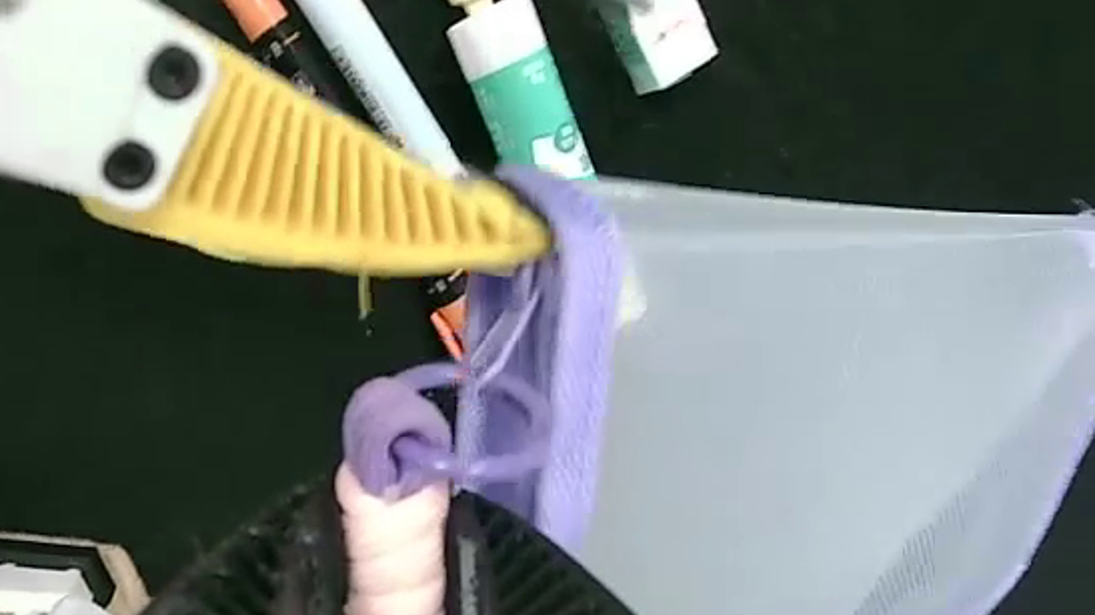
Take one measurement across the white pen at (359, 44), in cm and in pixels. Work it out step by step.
Actual span ≈ 1.3 cm
Endpoints: (335, 60), (381, 31)
Span in the image = √((381 − 335)² + (60 − 31)²) = 54 px
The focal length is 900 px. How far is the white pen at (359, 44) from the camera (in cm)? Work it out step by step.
Distance from the camera = focal length × actual span ÷ span in the image = 900 × 1.3 ÷ 54 = 21.7 cm
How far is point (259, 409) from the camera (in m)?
0.237
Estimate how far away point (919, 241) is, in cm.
25.2
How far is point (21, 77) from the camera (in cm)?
9.1
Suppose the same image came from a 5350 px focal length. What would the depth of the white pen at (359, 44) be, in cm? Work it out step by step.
Distance from the camera = focal length × actual span ÷ span in the image = 5350 × 1.3 ÷ 54 = 128.8 cm
